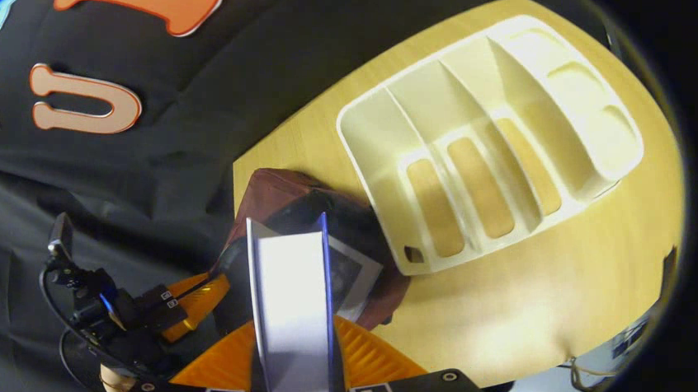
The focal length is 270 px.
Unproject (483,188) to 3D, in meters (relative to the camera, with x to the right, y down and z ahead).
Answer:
(0.215, -0.016, 0.384)

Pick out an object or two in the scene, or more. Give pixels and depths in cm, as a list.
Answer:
- book (293,335): 10.1 cm
- bookshelf (491,145): 39.1 cm

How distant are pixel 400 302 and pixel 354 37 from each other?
22.26 inches

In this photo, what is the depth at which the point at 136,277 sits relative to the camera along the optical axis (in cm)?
69.8

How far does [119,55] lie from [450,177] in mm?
624

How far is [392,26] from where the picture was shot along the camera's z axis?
46.1 cm

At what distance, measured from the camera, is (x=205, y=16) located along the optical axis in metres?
0.291

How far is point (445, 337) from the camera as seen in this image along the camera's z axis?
345mm

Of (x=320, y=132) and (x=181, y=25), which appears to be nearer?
(x=181, y=25)

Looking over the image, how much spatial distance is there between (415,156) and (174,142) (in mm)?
583

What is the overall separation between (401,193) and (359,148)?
4.74 inches

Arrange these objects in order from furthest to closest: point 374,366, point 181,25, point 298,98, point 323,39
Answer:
1. point 298,98
2. point 323,39
3. point 181,25
4. point 374,366

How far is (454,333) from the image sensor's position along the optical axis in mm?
340

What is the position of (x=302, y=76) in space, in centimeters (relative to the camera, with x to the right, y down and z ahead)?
(-8.9, -30.8, 53.6)

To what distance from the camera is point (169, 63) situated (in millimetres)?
351

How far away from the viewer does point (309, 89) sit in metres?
0.593

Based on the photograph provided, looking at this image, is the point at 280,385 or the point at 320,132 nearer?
the point at 280,385

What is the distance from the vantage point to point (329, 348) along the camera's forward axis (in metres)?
0.096
